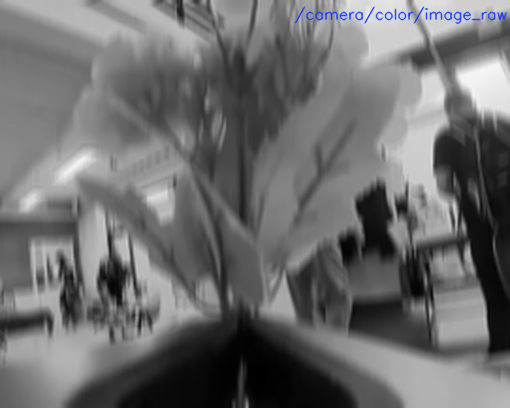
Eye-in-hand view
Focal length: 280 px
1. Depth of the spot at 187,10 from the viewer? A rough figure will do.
2.7 metres
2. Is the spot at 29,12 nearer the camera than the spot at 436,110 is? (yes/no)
Yes
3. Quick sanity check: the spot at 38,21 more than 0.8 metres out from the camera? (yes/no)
Yes
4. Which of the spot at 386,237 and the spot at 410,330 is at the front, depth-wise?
The spot at 410,330
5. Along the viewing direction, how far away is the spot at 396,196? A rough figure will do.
2.7 metres
